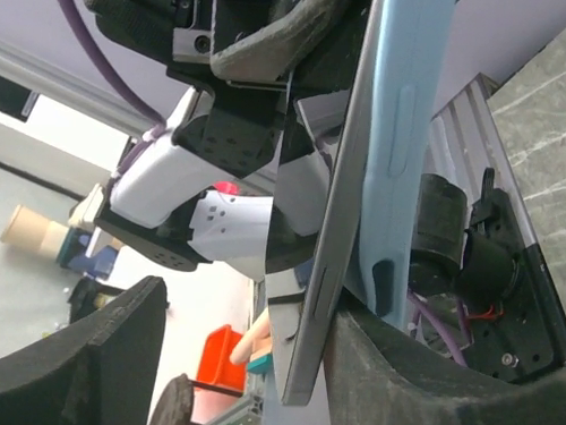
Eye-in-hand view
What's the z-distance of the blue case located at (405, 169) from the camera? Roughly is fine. Approx. 9 centimeters
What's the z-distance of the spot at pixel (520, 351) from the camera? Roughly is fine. Approx. 41 centimeters
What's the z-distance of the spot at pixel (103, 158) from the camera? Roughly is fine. Approx. 314 centimeters
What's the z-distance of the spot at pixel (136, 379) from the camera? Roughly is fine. Approx. 11 centimeters
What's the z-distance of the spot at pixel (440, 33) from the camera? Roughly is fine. Approx. 8 centimeters
